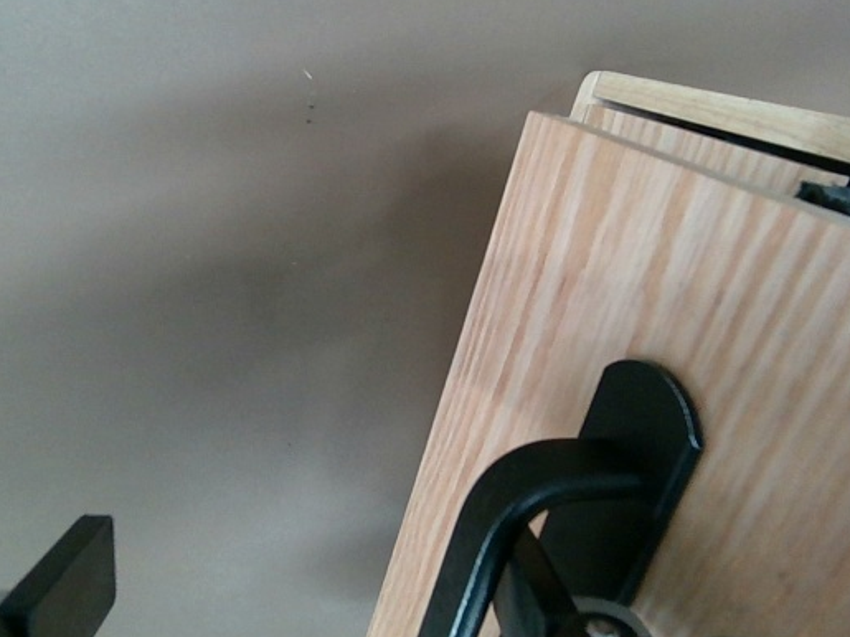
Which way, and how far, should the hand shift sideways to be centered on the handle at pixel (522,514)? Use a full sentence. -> The arm's lateral step to align the jaws with the handle at pixel (522,514) is 50 millimetres to the right.
